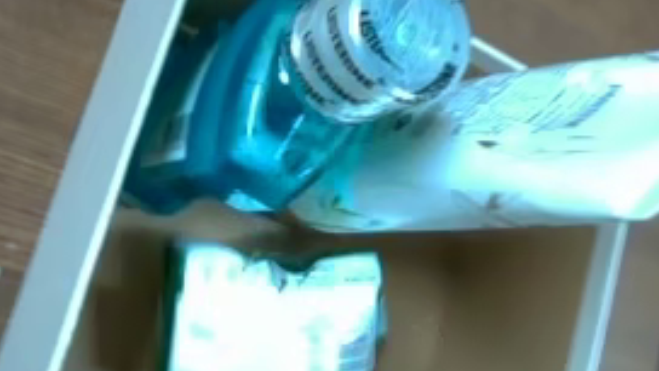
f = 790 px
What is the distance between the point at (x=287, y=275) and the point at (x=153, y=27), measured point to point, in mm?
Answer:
114 mm
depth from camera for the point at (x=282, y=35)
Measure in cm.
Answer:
19.6 cm
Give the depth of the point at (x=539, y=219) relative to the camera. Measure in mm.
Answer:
195 mm
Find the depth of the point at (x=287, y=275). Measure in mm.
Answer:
308 mm
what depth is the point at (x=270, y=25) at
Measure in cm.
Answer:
20.1 cm
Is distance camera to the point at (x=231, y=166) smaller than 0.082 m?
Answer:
No
